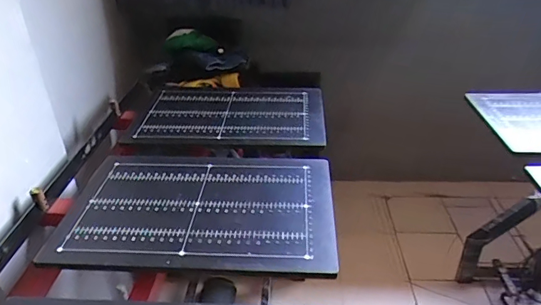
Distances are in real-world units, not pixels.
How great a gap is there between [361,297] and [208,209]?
1136mm

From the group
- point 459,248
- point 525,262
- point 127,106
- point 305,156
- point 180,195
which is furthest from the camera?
point 459,248

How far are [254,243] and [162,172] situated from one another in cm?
38.1

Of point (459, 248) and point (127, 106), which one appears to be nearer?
point (127, 106)

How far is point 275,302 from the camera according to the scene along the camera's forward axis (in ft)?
5.913

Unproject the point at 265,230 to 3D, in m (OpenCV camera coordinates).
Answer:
(-0.012, 0.170, 0.940)

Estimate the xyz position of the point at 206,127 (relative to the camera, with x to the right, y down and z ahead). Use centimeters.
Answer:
(-20.4, -8.1, 138.4)

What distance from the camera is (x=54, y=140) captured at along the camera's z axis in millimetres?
1137

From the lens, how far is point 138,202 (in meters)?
1.039

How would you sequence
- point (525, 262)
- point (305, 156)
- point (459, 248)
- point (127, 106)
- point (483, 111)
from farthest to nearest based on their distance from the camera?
point (459, 248), point (525, 262), point (127, 106), point (483, 111), point (305, 156)

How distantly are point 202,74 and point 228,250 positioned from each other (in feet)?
3.458

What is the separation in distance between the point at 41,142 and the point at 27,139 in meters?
0.052

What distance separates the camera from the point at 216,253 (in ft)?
2.908

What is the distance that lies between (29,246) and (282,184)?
24.48 inches

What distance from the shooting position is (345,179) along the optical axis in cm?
282.4

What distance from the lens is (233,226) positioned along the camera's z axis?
0.953m

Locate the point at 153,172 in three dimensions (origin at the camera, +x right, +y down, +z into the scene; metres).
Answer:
(-0.316, 0.055, 1.160)

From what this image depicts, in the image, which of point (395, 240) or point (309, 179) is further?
point (395, 240)

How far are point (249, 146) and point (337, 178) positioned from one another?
1593 mm

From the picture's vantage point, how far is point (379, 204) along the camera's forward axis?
247.2 cm

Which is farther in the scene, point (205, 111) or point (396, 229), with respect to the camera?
point (396, 229)

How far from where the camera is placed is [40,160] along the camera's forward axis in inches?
41.52

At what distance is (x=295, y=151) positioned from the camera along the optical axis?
1262mm
